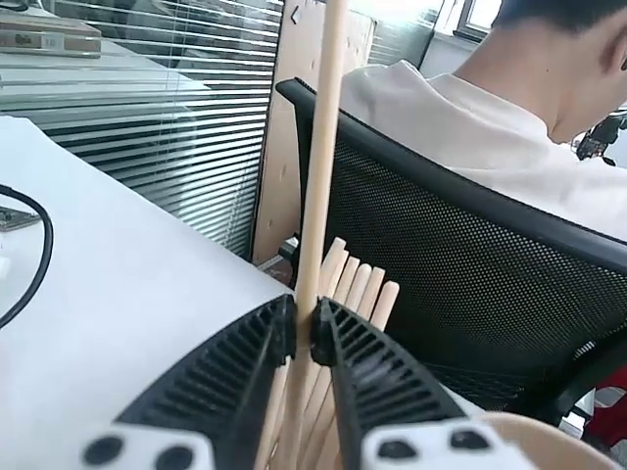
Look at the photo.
Where in the image do you see a wooden chopstick, and how far from the camera (in m)? (319, 176), 0.12 m
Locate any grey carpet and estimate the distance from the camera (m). not found
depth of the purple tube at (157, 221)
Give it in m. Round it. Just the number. not found
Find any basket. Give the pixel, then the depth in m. no basket visible
